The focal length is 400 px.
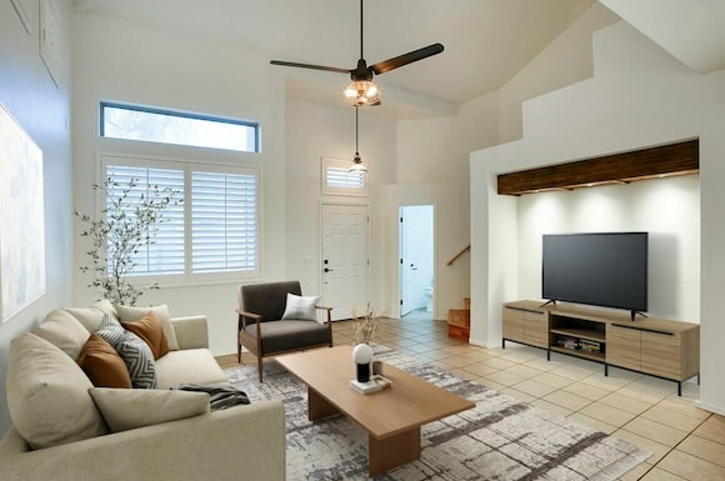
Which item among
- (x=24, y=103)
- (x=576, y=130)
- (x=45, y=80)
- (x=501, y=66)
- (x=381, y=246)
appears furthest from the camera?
(x=381, y=246)

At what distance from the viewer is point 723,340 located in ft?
9.97

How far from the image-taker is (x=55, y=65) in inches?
124

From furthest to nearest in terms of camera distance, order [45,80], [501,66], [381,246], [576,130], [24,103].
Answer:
[381,246], [501,66], [576,130], [45,80], [24,103]

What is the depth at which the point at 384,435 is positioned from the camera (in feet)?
6.69

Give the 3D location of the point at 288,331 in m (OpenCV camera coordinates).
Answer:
(-0.74, 0.92, 3.98)

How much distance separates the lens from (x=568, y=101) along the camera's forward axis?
163 inches

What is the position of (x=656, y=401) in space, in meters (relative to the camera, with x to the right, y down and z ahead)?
(2.53, 1.38, 3.32)

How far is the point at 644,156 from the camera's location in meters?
3.63

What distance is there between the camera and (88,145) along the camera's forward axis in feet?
13.8

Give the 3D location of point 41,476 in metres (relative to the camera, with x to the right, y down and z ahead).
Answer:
(-1.04, 0.77, 1.29)

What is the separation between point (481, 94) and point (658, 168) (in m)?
3.47

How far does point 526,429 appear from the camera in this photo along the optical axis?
9.34 feet

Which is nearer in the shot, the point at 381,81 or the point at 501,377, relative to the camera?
the point at 501,377

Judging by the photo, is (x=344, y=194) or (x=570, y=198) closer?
(x=570, y=198)

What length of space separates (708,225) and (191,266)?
509cm

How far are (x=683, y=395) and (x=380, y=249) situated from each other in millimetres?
4542

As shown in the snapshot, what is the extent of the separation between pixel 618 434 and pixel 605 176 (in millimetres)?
2409

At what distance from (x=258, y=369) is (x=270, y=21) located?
389 centimetres

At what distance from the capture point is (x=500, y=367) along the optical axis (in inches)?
168

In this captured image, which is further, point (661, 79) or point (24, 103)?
point (661, 79)

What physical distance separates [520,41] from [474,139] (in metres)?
1.58

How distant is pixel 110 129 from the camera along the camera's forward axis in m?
4.42
